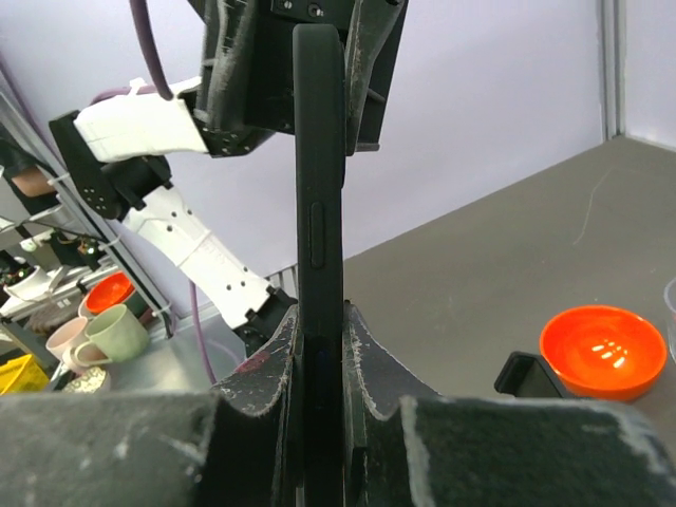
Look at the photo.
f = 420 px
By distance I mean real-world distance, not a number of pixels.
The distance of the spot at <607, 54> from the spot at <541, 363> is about 79 cm.
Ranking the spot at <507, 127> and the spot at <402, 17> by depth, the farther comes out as the spot at <507, 127>.
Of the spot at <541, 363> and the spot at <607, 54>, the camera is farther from the spot at <607, 54>.
